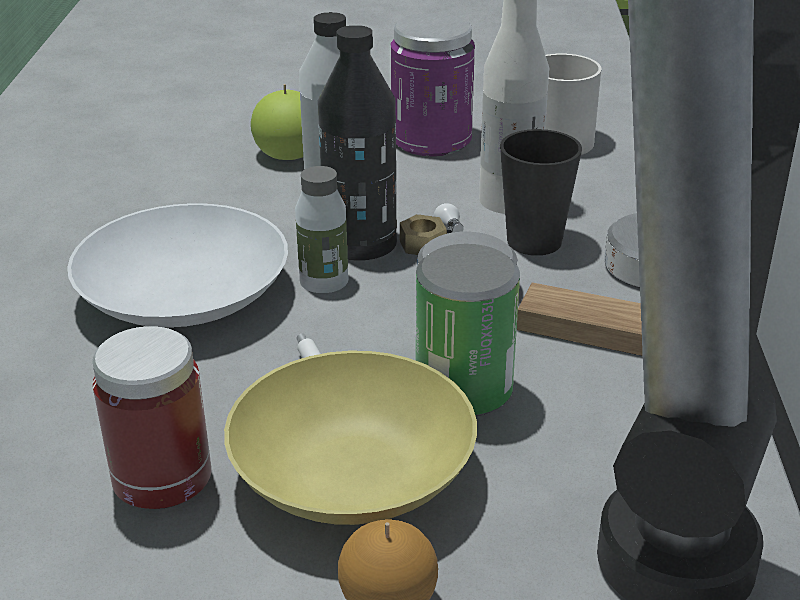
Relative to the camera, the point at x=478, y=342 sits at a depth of thirty-one inches.
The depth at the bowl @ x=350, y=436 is thirty-two inches.
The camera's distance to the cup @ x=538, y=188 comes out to thirty-nine inches.
